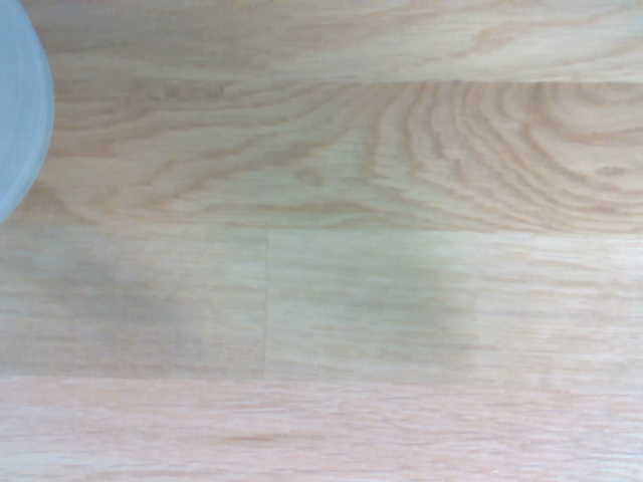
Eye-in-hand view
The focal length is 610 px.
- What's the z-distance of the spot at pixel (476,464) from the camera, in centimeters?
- 20.0 centimeters.
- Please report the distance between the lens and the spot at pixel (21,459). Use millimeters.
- 204 millimeters or so.
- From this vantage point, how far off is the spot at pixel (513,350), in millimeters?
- Looks like 201 millimeters.
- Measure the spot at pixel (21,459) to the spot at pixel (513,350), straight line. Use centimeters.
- roughly 16.7 centimeters
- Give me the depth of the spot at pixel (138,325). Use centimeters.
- Roughly 20.5 centimeters.
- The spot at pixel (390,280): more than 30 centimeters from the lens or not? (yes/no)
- No
